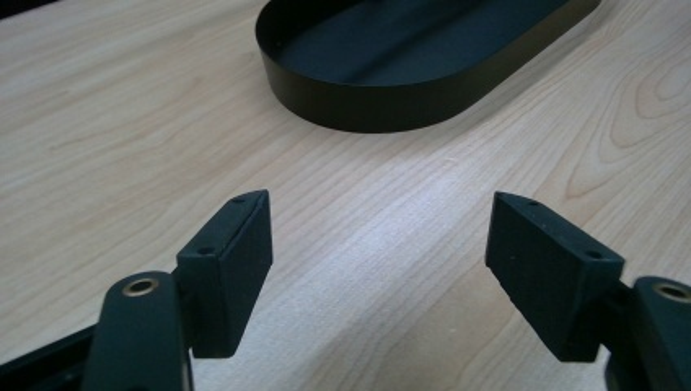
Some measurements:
Input: Find the distance between the spot at [328, 35] and the camera. [inches] Leave out the unit.
Output: 10.1
Input: Find the distance between the spot at [163, 77] and the camera. [inches] Leave out the unit.
Output: 9.7
Input: Find the distance between the spot at [351, 116] and the camera. [inches] Leave out the unit.
Output: 7.4
Input: Find the distance between the spot at [46, 114] and the camera. [inches] Leave out the unit.
Output: 9.0
Input: Find the distance between the spot at [43, 342] and the camera. [inches] Leave out the unit.
Output: 5.3
Input: Find the distance between the spot at [651, 118] and the camera. [inches] Leave out the unit.
Output: 7.2
